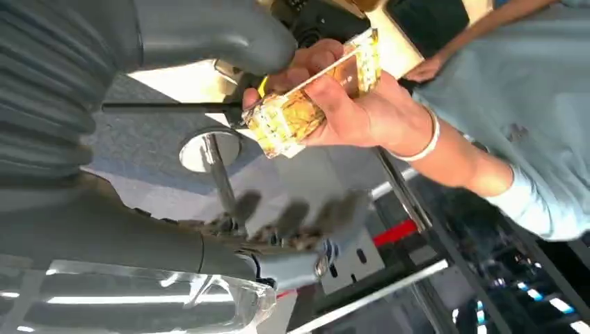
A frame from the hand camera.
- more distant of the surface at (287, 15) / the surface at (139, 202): surface at (139, 202)
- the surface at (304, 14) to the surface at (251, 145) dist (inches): 65.9
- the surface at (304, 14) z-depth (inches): 11.5
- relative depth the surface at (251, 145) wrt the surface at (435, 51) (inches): 56.6
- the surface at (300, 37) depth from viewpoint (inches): 12.0
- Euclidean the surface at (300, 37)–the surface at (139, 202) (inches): 76.1
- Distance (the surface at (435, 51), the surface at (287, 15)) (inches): 12.6
